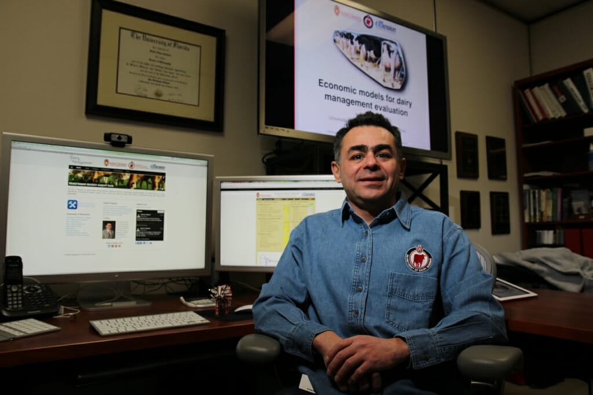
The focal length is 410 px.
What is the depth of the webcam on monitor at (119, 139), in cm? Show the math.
Opposite edges: (103, 138), (132, 141)
Actual span ≈ 9.8 cm
Apparent span = sqrt((132 - 103)^2 + (141 - 138)^2) = 29 px
Distance = focal length * actual span / apparent span = 410 * 9.8 / 29 = 138.6 cm
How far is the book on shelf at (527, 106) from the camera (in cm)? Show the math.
Opposite edges: (519, 90), (535, 122)
Actual span ≈ 27.7 cm
Apparent span = sqrt((535 - 519)^2 + (122 - 90)^2) = 36 px
Distance = focal length * actual span / apparent span = 410 * 27.7 / 36 = 315.5 cm
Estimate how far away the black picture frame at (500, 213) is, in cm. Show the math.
Opposite edges: (499, 191), (501, 235)
Actual span ≈ 31.9 cm
Apparent span = sqrt((501 - 499)^2 + (235 - 191)^2) = 44 px
Distance = focal length * actual span / apparent span = 410 * 31.9 / 44 = 297.2 cm
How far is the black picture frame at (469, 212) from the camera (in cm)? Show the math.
Opposite edges: (470, 190), (470, 229)
Actual span ≈ 26.9 cm
Apparent span = 229 - 190 = 39 px
Distance = focal length * actual span / apparent span = 410 * 26.9 / 39 = 282.8 cm
